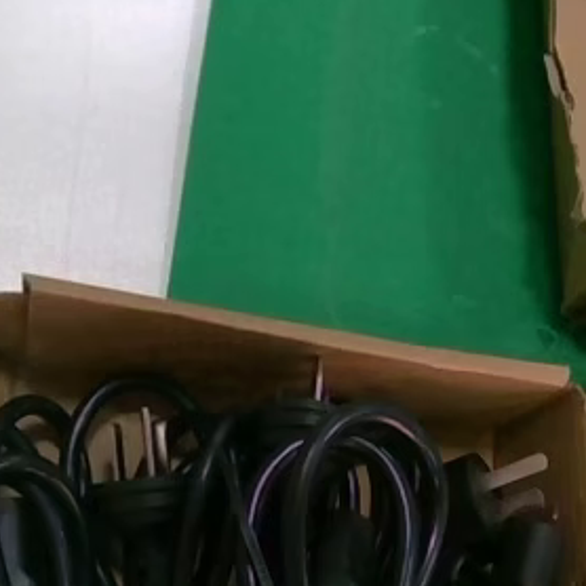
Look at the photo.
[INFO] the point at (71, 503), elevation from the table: 3.2 centimetres
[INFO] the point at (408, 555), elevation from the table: 7.1 centimetres
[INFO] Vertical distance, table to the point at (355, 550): 6.1 centimetres
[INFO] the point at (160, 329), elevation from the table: 5.2 centimetres
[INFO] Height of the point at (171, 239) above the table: 0.0 centimetres
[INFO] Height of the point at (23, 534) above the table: 3.1 centimetres
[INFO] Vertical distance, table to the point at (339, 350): 5.7 centimetres
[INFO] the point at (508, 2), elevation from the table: 0.0 centimetres
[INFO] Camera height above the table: 27.6 centimetres
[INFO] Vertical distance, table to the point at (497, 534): 4.5 centimetres
